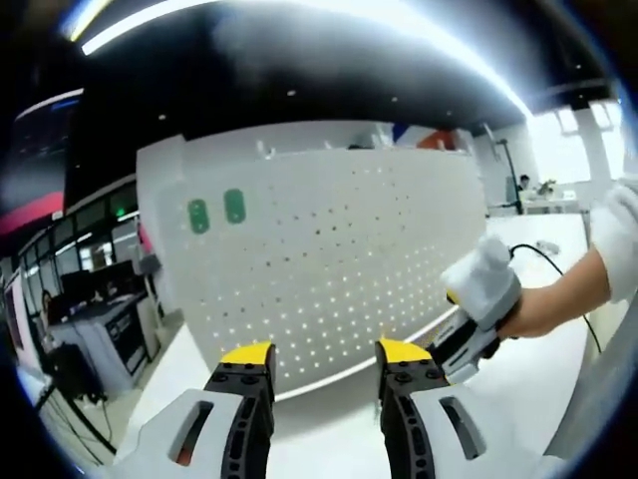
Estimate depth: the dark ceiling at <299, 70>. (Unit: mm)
about 1688 millimetres
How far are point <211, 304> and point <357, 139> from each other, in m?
about 3.424 metres
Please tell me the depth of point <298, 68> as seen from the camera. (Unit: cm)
about 165.6 centimetres
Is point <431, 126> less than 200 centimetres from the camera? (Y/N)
N
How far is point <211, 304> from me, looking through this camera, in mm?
about 251 millimetres
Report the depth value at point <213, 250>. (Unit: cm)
about 25.2 centimetres
